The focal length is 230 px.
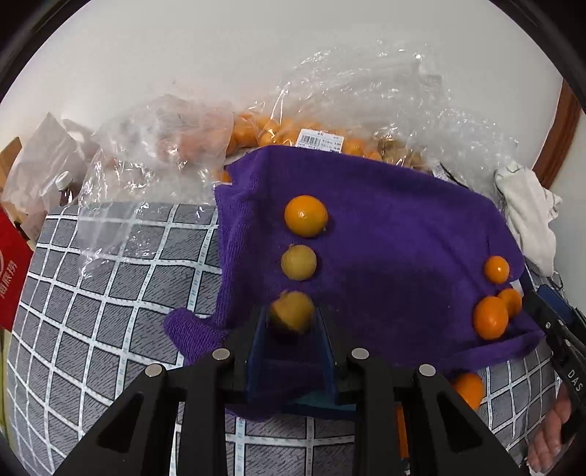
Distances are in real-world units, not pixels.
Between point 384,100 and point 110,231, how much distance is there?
0.389 meters

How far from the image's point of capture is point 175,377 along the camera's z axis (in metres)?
0.066

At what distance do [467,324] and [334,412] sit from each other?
0.140 m

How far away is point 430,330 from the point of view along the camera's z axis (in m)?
0.144

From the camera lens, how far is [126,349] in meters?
0.116

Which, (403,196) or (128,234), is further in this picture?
(403,196)

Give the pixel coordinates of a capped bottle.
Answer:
[66,187]

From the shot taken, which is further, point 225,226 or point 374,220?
point 374,220

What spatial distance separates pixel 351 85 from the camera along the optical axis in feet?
0.804

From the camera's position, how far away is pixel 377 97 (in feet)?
0.832

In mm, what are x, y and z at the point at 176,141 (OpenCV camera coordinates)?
(-122, -122, 199)

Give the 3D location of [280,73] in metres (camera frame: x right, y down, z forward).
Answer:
(-0.013, -0.262, 0.248)

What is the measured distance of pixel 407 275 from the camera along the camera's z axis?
17.4 centimetres

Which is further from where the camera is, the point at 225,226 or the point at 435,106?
the point at 435,106

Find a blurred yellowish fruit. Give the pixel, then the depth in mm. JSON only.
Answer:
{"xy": [292, 311], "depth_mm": 122}

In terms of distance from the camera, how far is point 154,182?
19.0 centimetres

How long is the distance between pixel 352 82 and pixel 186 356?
1.175ft

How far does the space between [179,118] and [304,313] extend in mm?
255

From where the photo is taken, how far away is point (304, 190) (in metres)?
0.214

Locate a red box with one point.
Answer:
[11,271]
